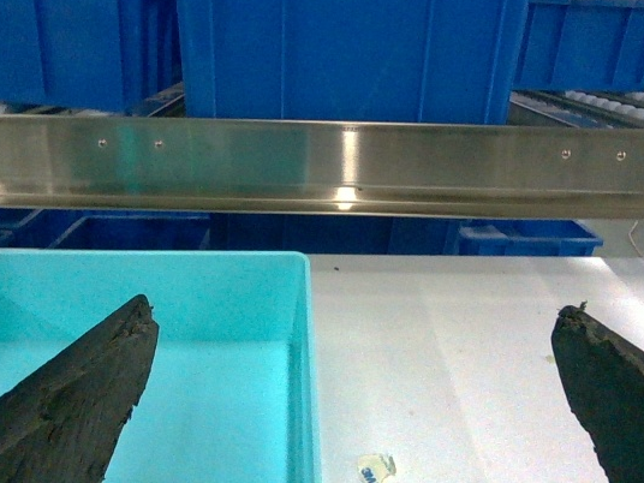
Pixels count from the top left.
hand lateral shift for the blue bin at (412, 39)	76 millimeters to the right
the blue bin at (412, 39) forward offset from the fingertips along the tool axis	397 millimeters
